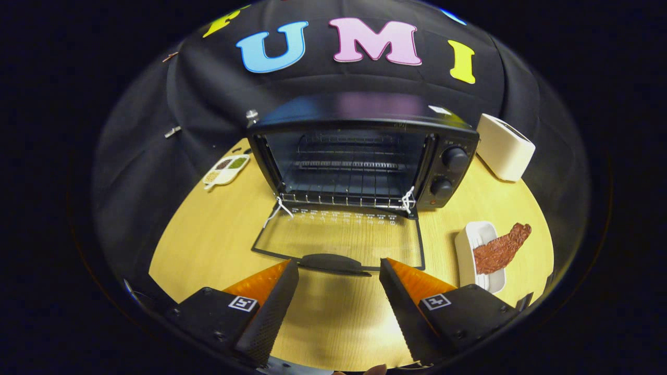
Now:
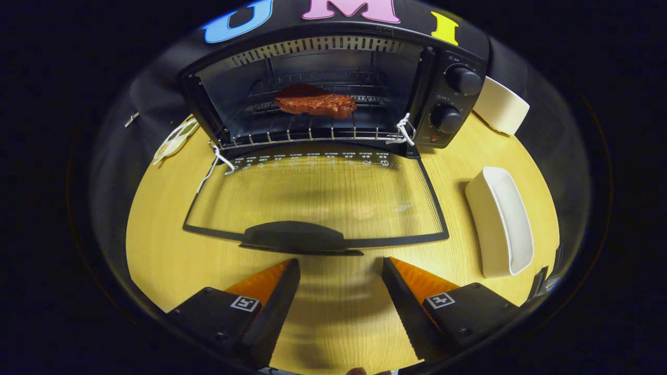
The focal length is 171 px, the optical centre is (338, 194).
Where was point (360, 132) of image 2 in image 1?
[379, 200]
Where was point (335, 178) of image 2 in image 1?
[360, 228]
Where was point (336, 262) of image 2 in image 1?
[353, 281]
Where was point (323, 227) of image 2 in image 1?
[349, 258]
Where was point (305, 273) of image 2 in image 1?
[332, 287]
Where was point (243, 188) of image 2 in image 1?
[295, 228]
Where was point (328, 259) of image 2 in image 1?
[347, 278]
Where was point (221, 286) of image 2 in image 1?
hidden
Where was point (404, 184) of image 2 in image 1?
[405, 236]
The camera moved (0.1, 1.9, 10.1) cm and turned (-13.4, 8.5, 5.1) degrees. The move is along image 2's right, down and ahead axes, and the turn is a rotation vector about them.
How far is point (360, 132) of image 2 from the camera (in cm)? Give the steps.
In image 1: (379, 200)
Lens distortion: too large to triangulate
Estimated depth ≈ 19.7 cm
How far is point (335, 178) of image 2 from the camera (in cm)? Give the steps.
In image 1: (360, 228)
Lens distortion: small
Corrected for the turn = (360, 228) rotated by (13.4, -8.5, -5.1) degrees = (335, 187)
Parallax in y = 187 − 178 = 9 px, too small to triangulate
Estimated depth ≈ 20.2 cm
